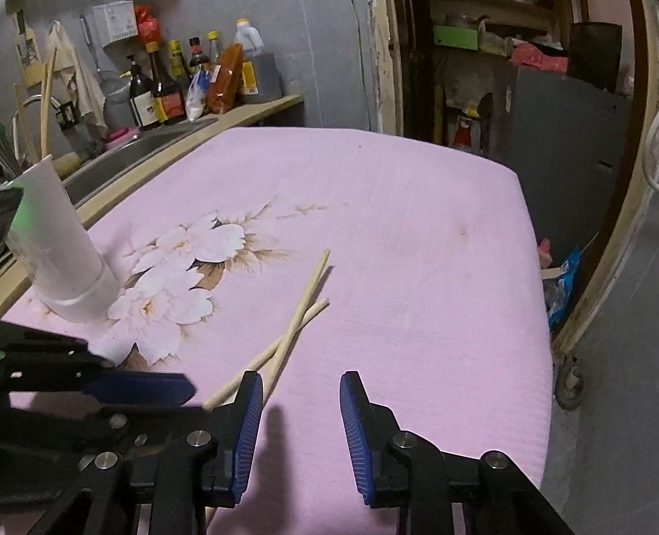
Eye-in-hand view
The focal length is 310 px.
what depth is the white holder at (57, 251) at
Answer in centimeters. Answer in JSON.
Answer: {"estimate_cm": 15.6}
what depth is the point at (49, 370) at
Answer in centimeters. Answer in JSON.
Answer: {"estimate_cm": 8.4}
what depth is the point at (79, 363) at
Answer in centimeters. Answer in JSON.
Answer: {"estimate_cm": 9.9}
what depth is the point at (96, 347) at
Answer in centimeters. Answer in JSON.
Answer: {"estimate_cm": 16.0}
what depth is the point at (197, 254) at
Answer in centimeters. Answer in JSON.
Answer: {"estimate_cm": 22.8}
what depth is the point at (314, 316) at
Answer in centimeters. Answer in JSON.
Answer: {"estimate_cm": 17.6}
